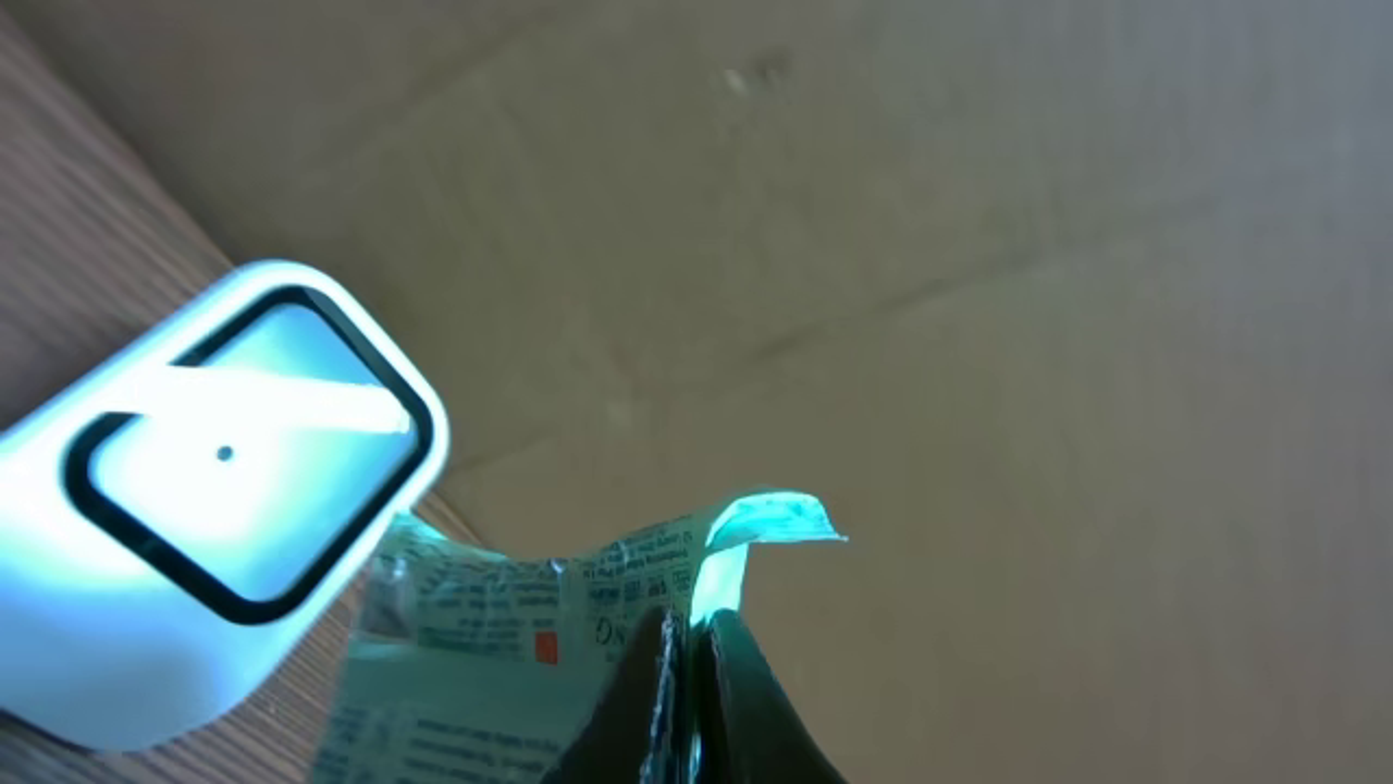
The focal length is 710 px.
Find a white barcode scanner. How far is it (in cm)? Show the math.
Position in the image: (218, 501)
Endpoints: (91, 370), (289, 651)
Size in pixels = sqrt((289 - 91)**2 + (651 - 370)**2) = 344 px
Actual size ~ 9.3 cm
Depth = focal length * actual size / size in pixels = 710 * 9.3 / 344 = 19.2 cm
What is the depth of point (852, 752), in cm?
46.7
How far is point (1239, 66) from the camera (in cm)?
22.2
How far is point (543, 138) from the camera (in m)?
0.272
